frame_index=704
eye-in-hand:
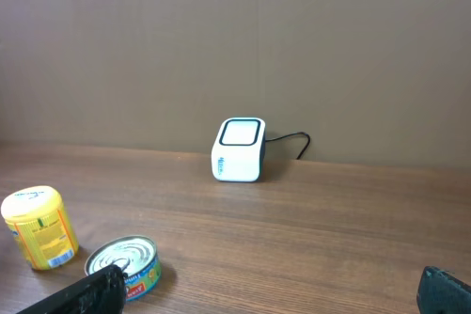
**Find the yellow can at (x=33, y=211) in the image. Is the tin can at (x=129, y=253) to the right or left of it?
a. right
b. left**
a

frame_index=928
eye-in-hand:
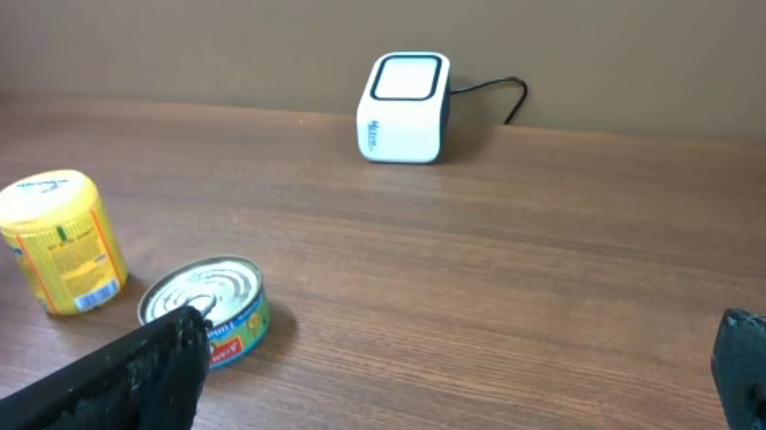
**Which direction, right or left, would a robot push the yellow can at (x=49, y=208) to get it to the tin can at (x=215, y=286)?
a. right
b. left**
a

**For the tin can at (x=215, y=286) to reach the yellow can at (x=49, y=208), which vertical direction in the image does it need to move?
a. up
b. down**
a

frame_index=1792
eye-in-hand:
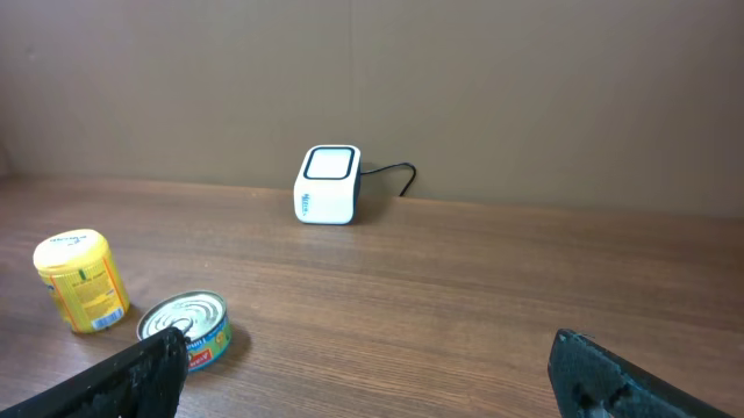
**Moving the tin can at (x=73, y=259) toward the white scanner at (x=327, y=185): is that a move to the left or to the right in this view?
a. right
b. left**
a

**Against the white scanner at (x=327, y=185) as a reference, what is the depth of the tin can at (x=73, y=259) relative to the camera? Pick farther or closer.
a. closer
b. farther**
a

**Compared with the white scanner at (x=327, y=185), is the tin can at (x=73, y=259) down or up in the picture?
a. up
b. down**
b

